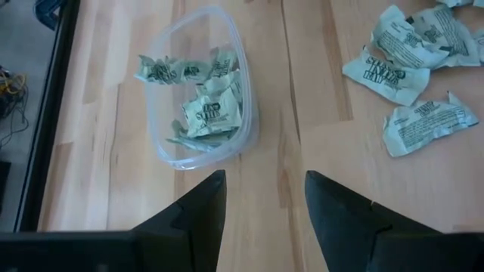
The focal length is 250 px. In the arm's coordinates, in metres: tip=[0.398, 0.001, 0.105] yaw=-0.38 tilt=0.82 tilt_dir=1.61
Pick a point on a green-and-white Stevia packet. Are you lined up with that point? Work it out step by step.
Green-and-white Stevia packet: at (412, 53)
Where the gripper would land, going straight down: (306, 205)
Gap right in the picture ≈ 0.089 m
Gap up in the picture ≈ 0.099 m
Picture right, in the arm's axes = (cos(yaw), sin(yaw)) = (cos(-0.38), sin(-0.38)) = (0.929, -0.371)
Picture up, in the arm's axes = (-sin(yaw), cos(yaw)) = (0.371, 0.929)
Move = gap right × picture right + gap up × picture up = 0.089 × (0.929, -0.371) + 0.099 × (0.371, 0.929) = (0.119, 0.059) m
Goal = tip + move = (0.398, 0.001) + (0.119, 0.059) = (0.517, 0.060) m
Length of the move = √(0.119² + 0.059²) = 0.133 m
Lined up (within 0.02 m)? 0.133 ≥ 0.02, so no
